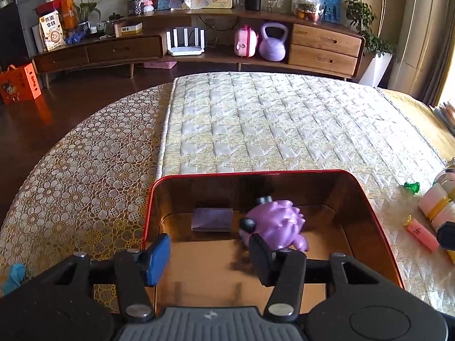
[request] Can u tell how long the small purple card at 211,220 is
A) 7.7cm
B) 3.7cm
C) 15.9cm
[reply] B
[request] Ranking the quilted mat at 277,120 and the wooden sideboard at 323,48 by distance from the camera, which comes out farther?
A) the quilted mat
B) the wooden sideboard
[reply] B
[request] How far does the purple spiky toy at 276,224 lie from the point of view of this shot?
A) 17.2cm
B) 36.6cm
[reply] A
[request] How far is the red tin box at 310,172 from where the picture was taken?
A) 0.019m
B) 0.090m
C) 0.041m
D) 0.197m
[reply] D
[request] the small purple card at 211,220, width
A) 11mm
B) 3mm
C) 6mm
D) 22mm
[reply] D
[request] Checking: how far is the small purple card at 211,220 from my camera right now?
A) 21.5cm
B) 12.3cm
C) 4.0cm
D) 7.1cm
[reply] A
